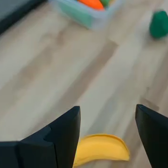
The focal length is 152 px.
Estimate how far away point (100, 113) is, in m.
0.268
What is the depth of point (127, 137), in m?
0.253
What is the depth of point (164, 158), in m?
0.070
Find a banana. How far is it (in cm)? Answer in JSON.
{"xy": [100, 149], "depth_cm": 21.8}
